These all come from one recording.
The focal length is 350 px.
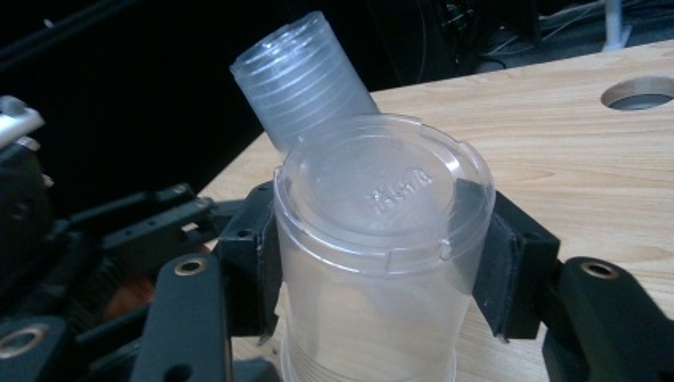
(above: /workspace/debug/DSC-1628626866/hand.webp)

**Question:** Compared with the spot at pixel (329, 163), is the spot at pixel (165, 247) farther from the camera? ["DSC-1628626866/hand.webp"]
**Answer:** Yes

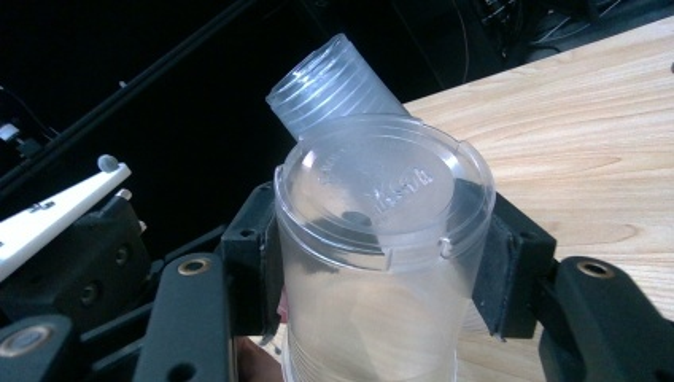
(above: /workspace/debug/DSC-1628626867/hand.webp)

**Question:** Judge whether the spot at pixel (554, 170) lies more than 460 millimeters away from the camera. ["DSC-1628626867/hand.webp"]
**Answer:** No

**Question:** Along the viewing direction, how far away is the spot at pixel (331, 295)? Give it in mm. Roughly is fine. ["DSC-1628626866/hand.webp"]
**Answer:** Around 75 millimeters

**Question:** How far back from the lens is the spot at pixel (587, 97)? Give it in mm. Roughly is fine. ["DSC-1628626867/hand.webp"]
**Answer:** Around 306 millimeters

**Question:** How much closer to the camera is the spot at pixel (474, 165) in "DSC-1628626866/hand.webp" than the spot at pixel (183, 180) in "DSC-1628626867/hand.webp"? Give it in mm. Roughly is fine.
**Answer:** 942 millimeters

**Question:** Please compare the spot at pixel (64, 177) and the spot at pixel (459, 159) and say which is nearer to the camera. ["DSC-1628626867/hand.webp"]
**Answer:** The spot at pixel (459, 159)

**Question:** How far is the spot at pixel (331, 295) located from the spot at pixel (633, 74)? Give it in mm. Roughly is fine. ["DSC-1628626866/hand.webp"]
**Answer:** Around 373 millimeters

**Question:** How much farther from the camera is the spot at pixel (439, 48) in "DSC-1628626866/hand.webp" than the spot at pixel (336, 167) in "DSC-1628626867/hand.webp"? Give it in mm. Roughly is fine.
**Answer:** 1423 millimeters

